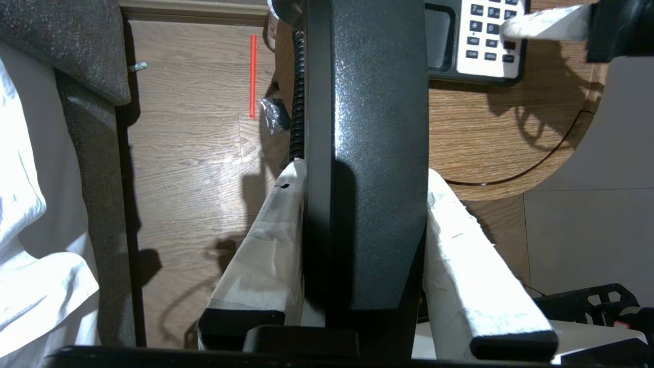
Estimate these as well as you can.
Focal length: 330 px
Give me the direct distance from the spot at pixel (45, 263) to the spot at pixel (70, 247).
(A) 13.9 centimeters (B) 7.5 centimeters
(A) 13.9 centimeters

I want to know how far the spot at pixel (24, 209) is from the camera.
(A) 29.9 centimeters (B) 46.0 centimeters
(A) 29.9 centimeters

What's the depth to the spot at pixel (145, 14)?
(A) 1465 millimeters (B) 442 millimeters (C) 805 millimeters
(C) 805 millimeters

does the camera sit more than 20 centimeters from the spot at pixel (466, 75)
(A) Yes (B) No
(A) Yes

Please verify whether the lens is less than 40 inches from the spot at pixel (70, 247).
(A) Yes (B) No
(A) Yes

